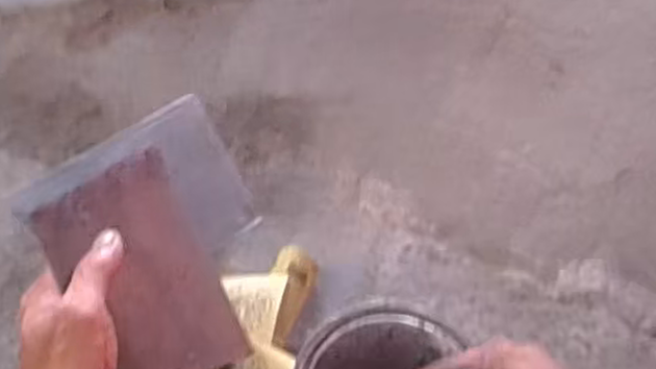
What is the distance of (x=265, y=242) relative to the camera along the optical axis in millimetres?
967

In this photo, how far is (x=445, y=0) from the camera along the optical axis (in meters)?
1.180

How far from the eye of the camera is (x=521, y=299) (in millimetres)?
949

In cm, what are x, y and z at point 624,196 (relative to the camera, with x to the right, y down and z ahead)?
(36.2, 1.9, 106.2)

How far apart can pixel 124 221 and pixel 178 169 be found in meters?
0.055

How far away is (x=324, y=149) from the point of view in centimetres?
104.1

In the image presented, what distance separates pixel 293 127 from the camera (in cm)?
105.1

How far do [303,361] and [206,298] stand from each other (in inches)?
7.99

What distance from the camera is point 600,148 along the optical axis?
1084 mm

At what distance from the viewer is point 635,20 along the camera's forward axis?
1.197 metres

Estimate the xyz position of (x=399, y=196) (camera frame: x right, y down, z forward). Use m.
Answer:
(0.084, 0.017, 1.017)

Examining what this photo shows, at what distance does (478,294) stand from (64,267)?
595mm

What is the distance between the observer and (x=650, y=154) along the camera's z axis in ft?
3.565

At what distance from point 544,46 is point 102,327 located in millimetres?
888

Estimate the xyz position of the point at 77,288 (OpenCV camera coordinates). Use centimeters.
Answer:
(-13.7, 5.6, 41.7)

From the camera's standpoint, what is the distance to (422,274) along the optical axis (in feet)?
3.125
